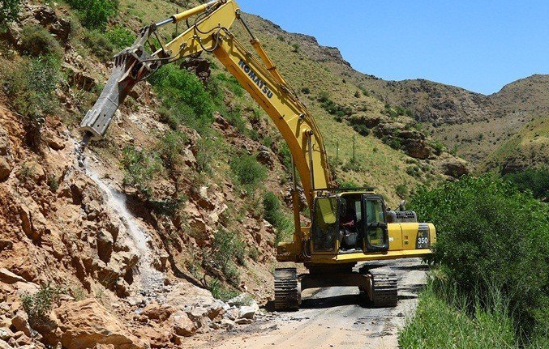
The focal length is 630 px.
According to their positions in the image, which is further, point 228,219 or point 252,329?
point 228,219

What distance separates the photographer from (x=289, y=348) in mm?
11553

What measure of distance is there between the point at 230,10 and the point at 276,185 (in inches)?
612

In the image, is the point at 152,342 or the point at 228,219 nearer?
the point at 152,342

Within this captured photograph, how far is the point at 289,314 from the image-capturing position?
15.7 metres

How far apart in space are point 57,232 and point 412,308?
8.28 m

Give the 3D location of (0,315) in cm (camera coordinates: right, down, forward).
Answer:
(-399, 206, 931)

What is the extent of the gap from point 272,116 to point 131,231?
5.15 meters

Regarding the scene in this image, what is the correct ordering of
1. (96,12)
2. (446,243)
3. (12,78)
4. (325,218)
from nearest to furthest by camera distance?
(12,78) < (325,218) < (446,243) < (96,12)

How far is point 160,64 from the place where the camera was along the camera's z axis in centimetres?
1474

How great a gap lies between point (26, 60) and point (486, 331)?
41.2ft

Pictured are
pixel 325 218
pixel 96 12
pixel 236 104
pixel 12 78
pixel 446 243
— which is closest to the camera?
pixel 12 78

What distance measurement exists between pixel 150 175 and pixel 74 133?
2437mm

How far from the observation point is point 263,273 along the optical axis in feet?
68.3

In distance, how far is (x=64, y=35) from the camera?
18815 mm

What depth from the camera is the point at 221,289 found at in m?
16.8

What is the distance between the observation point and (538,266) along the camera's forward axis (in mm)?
18922

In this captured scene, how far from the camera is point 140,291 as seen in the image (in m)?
13.7

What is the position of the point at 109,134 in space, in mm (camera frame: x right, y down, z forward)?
(-4584, -1106, 17732)

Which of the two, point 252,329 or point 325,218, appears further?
point 325,218

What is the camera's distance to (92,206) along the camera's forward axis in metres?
13.8

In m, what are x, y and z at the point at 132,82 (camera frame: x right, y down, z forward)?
(-3.17, -2.07, 14.22)

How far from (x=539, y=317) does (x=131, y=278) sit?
11087 millimetres
